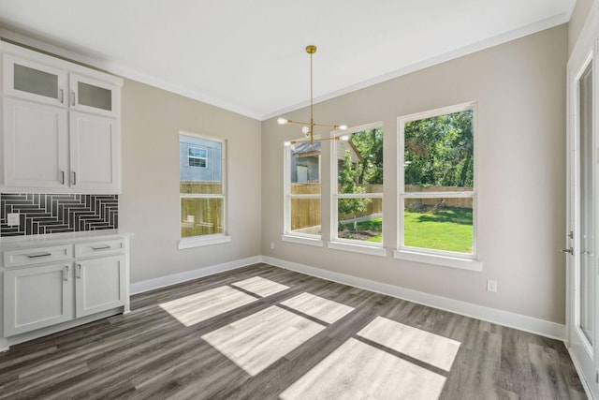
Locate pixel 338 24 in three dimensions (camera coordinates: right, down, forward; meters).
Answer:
(0.37, -1.68, 2.53)

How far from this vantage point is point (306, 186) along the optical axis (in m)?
4.67

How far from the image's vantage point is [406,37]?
8.94ft

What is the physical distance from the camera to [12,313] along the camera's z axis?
228 centimetres

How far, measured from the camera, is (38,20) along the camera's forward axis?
2.47 meters

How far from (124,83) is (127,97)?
6.6 inches

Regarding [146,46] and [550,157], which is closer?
[550,157]

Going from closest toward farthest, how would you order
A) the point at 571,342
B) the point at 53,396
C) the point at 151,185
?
the point at 53,396 → the point at 571,342 → the point at 151,185

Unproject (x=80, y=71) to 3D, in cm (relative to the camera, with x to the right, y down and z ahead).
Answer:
(-232, -136, 279)

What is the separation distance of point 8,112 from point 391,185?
4078mm

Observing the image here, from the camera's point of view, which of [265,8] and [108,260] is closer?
[265,8]

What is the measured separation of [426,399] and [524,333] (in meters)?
1.55

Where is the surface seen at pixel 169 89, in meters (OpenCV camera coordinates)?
(-1.89, -1.61, 3.84)

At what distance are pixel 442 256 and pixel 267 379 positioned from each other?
7.72 ft

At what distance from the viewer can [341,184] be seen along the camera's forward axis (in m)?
4.18

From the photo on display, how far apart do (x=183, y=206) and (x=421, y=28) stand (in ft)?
12.5

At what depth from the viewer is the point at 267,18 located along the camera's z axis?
2.44 meters

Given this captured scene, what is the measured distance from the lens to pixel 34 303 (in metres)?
2.39

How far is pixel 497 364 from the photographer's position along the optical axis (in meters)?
2.07

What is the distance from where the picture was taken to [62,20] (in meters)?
2.47

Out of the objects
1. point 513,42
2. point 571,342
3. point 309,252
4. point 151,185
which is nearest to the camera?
point 571,342

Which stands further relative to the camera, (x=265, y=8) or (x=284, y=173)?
(x=284, y=173)

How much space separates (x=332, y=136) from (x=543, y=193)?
2.65m
